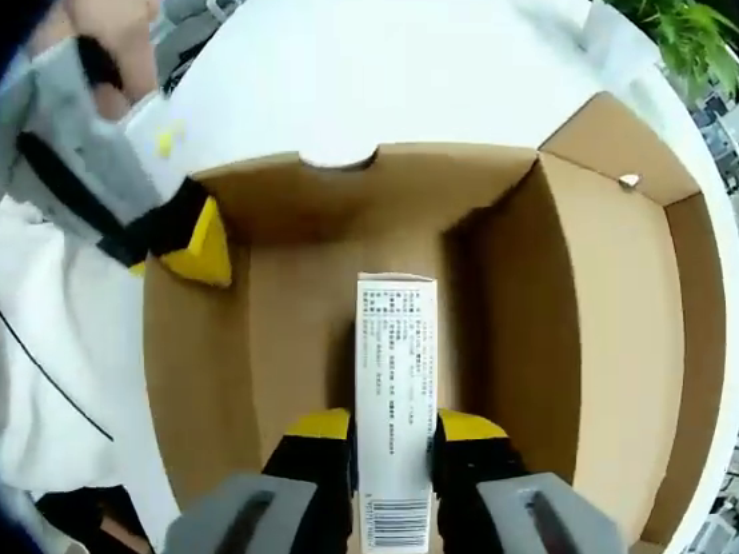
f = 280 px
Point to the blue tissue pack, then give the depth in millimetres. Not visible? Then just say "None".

None

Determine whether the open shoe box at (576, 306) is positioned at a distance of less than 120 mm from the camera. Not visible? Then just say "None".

Yes.

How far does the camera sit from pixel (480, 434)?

~79 mm.

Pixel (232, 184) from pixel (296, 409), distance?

~126 mm.

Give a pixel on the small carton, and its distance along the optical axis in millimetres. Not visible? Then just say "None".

(398, 399), 87 mm

